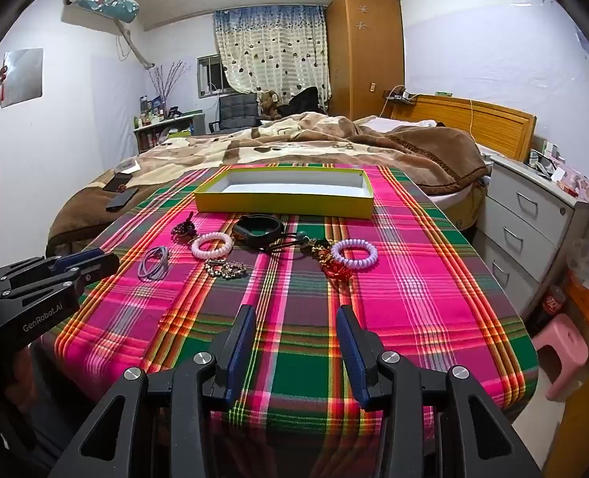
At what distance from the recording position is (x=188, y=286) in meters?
0.228

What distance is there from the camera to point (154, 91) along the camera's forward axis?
2150 mm

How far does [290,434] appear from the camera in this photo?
0.113 metres

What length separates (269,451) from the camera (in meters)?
0.115

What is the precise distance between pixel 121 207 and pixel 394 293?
0.770m

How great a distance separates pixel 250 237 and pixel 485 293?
280mm

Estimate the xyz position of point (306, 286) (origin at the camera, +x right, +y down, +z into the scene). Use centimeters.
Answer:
(1.2, 4.5, 22.7)

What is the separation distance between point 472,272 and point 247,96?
2804 mm

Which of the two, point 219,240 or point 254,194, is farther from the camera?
point 254,194

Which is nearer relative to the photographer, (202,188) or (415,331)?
(415,331)

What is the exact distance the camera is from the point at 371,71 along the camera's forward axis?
1739 mm

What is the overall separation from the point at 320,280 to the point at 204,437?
0.654 feet

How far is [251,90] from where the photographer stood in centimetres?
237.5

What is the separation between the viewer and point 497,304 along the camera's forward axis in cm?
18.3

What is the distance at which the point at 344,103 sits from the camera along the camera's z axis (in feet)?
6.739

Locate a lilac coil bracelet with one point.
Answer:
(354,252)

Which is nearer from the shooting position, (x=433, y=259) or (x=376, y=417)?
(x=376, y=417)

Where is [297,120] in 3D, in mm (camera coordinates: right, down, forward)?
(22, -819, 1528)
